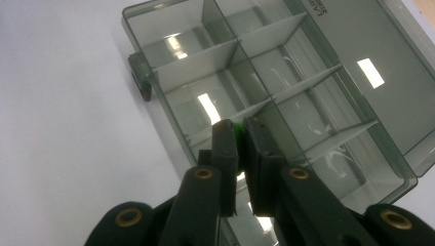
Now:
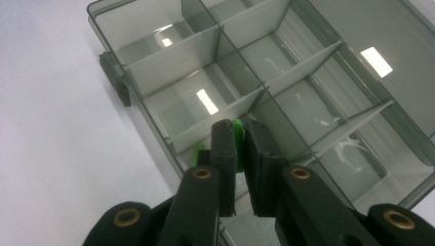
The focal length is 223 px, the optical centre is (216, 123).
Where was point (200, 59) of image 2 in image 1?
[215, 66]
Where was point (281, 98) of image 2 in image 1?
[283, 107]
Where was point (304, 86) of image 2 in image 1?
[304, 98]
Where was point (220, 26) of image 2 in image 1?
[238, 40]
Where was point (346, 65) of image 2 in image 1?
[342, 85]
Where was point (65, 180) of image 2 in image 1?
[86, 162]
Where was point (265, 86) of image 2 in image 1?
[272, 98]
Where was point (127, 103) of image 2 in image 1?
[148, 98]
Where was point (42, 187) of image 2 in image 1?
[66, 166]
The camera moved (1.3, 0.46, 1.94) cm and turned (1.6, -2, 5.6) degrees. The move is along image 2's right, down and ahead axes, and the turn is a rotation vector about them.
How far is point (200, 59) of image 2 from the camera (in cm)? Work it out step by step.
Match in image 1: (215, 66)
Lens distortion: small
Without the rotation = (215, 66) rotated by (-1.6, 2, -5.6) degrees = (218, 73)
Parallax in x = 218 − 200 = 18 px
Pixels from centre = 218 − 216 = 2 px
Depth = (focal length × move right − pixels from centre × move ahead) / parallax = (223 × 1.3 − 2 × 1.94) / 18 = (289.9 − 3.88) / 18 = 286.02 / 18 = 15.9 cm
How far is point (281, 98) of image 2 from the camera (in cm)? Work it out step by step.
Match in image 1: (283, 107)
Lens distortion: small
Without the rotation = (283, 107) rotated by (-1.6, 2, -5.6) degrees = (290, 106)
Parallax in x = 290 − 281 = 9 px, too small to triangulate
Estimated depth ≈ 17.2 cm
